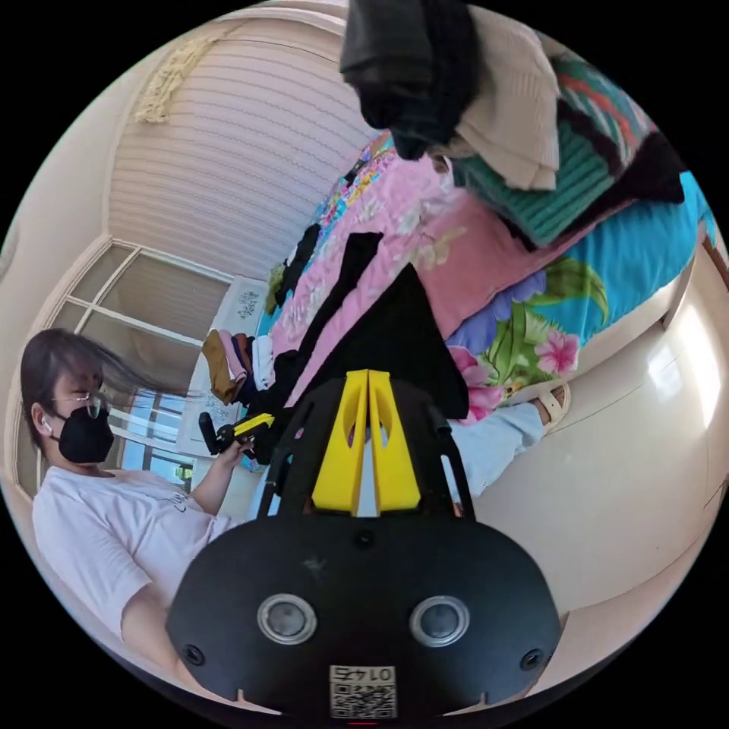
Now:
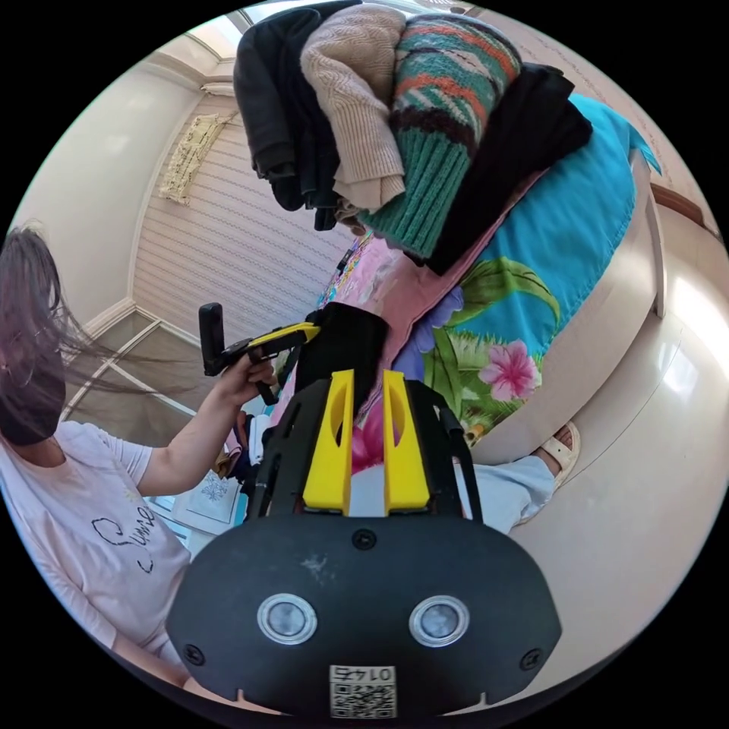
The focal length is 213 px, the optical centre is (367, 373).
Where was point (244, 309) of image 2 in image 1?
[232, 221]
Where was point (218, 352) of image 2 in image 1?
moved
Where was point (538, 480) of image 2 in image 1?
[530, 426]
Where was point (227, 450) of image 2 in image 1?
[232, 377]
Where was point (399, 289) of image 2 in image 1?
[473, 243]
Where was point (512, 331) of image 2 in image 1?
[574, 326]
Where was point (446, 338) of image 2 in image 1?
[522, 313]
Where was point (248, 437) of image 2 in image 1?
[252, 360]
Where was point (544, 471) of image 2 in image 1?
[537, 419]
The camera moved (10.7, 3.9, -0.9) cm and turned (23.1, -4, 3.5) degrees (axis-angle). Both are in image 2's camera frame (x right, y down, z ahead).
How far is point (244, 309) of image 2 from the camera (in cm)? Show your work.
Match in image 1: (232, 221)
Lens distortion: too large to triangulate
Estimated depth: about 215.4 cm
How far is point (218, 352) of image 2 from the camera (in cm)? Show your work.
Match in image 1: it moved, so can't triangulate
Estimated depth: about 30.1 cm
